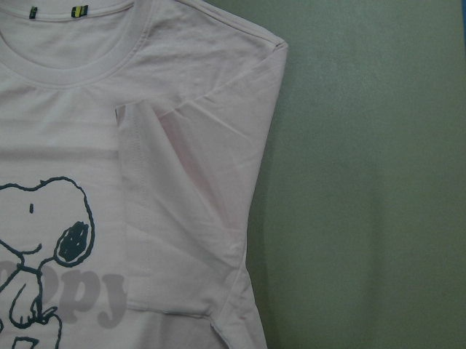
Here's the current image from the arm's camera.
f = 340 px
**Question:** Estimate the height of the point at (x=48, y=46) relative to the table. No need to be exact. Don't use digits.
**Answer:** Zero millimetres

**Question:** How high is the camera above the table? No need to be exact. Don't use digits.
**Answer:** Two hundred eighty-four millimetres

